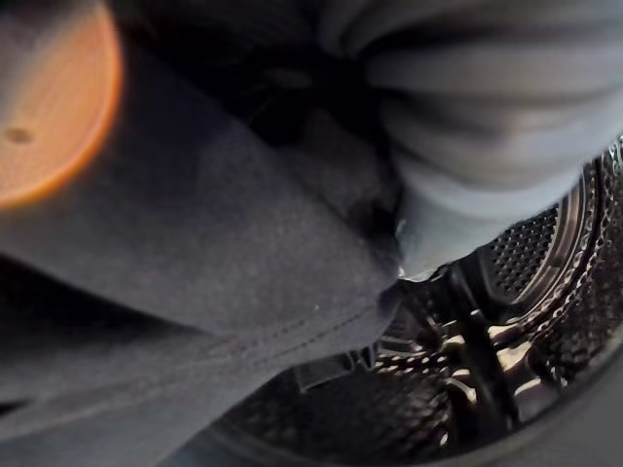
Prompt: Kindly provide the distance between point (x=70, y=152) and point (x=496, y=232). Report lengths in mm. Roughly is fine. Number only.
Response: 95

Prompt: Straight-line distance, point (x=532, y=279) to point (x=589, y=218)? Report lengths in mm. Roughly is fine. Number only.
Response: 124

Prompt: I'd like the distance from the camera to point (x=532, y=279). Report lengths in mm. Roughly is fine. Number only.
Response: 496

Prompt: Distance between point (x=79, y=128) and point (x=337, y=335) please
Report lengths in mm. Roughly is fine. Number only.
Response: 72

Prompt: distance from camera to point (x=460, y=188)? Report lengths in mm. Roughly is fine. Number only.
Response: 61

